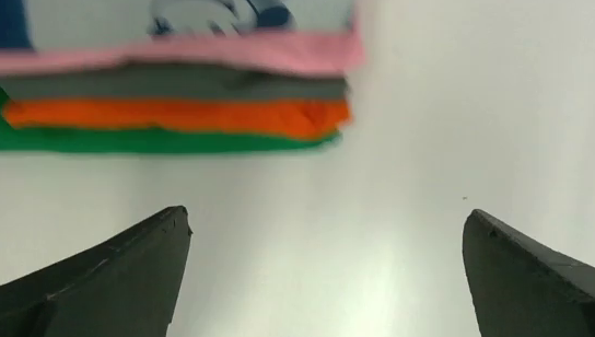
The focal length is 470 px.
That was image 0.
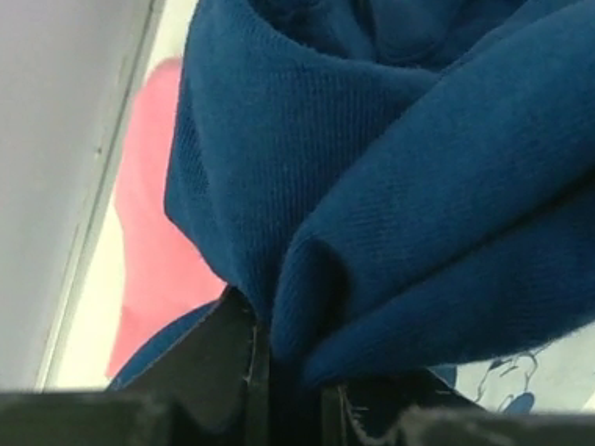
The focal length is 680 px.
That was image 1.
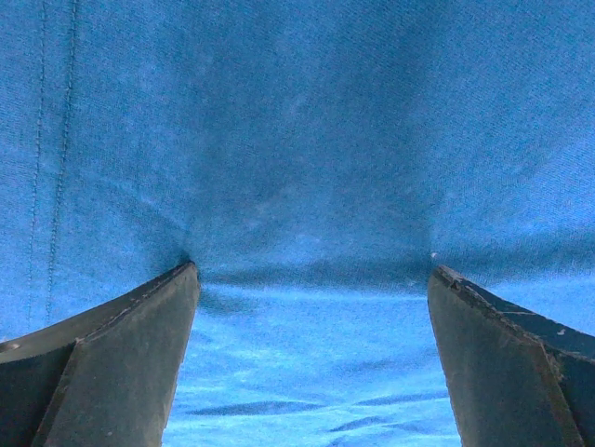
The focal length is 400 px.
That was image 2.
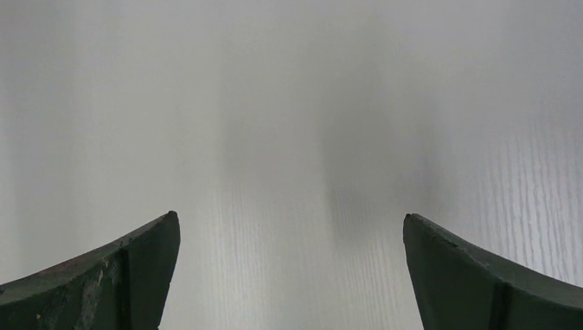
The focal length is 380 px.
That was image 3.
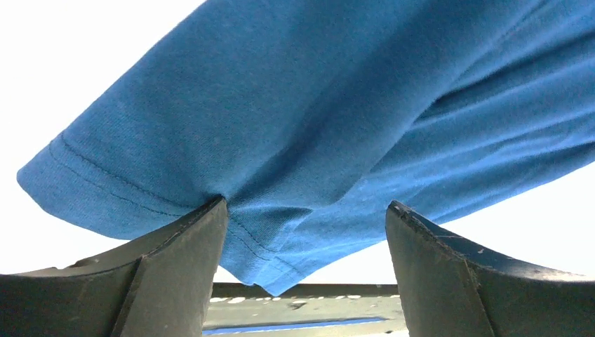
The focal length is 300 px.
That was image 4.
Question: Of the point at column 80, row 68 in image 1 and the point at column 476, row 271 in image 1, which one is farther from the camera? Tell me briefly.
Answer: Probably the point at column 80, row 68 in image 1.

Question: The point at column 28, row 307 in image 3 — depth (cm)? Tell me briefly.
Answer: Depth: 6.5 cm.

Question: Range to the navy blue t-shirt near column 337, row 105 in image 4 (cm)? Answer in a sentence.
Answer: The camera is 12.4 cm from the navy blue t-shirt near column 337, row 105 in image 4.

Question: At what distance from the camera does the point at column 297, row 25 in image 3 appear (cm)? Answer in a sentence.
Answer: It's 27.7 cm away.

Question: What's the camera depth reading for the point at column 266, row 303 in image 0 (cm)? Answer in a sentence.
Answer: I'd estimate 35.9 cm.

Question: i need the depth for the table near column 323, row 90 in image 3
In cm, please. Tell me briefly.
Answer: Estimated at 26.8 cm.

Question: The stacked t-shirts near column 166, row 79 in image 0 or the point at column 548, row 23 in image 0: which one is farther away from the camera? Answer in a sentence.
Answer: It would be the point at column 548, row 23 in image 0.

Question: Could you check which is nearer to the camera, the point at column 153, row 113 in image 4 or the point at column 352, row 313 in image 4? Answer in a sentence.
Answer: That would be the point at column 153, row 113 in image 4.

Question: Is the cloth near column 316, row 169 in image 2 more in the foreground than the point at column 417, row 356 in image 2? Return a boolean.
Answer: True

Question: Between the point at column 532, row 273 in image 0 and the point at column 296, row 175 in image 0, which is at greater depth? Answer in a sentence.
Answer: That would be the point at column 296, row 175 in image 0.

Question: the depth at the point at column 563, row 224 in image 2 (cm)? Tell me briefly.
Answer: Maybe 14.1 cm.

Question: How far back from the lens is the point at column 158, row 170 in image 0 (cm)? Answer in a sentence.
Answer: It's about 34.7 cm away.

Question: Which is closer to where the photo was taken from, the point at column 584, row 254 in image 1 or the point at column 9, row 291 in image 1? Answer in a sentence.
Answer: The point at column 584, row 254 in image 1 is nearer.

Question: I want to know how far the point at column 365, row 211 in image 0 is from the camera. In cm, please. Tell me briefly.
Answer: 37.1 cm or so.

